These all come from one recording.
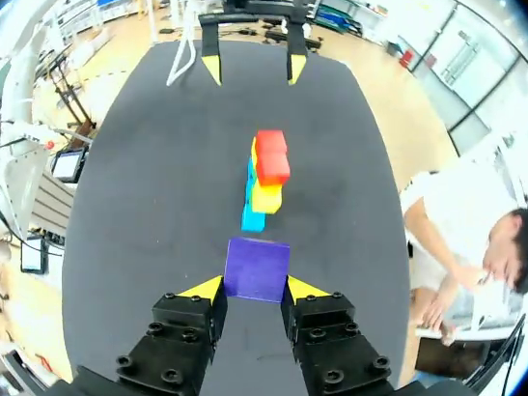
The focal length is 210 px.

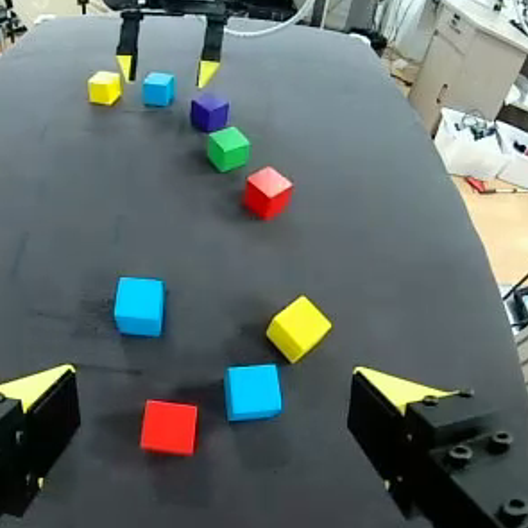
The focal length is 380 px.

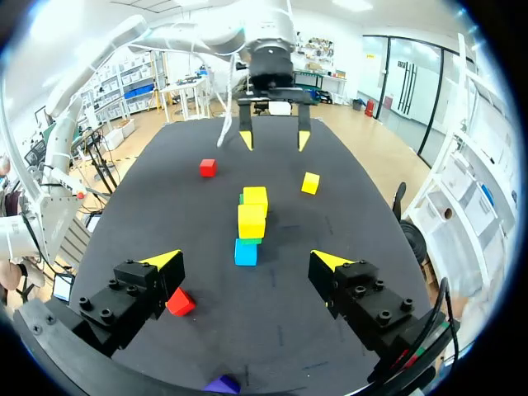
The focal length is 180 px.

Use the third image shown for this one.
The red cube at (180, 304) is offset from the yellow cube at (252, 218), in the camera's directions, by 88 millimeters to the left, 108 millimeters down and 27 millimeters back.
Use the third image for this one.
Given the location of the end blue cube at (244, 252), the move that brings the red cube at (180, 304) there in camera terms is 77 millimeters to the right, 56 millimeters up and 62 millimeters forward.
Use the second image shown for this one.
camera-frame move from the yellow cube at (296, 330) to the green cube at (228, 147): 41 millimeters to the left, 148 millimeters up and 113 millimeters forward
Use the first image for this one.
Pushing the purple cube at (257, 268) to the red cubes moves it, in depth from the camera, farther
